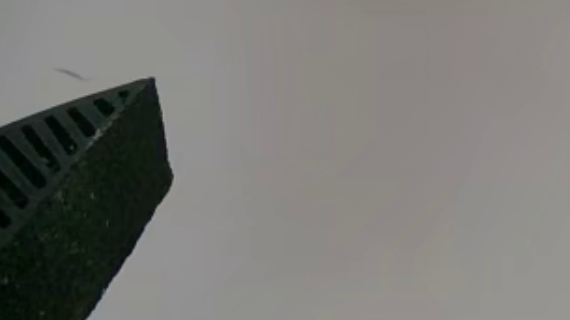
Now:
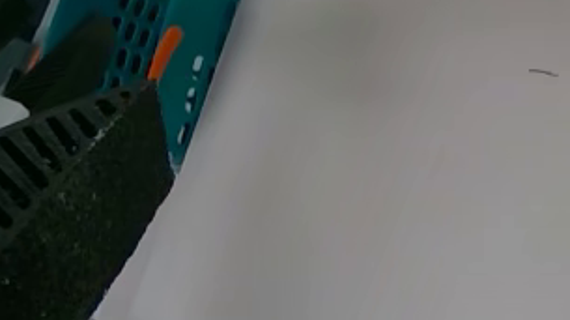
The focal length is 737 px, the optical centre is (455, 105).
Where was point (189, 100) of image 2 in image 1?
out of view
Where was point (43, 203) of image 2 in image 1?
on the gripper
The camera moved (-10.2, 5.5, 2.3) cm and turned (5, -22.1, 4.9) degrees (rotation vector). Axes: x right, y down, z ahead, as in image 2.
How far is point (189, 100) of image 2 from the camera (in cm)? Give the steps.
Same point in image 1: out of view, so can't triangulate
Depth ≈ 69.0 cm
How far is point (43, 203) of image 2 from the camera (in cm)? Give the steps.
Same point in image 1: it moves with the camera, so can't triangulate
Depth ≈ 8.6 cm
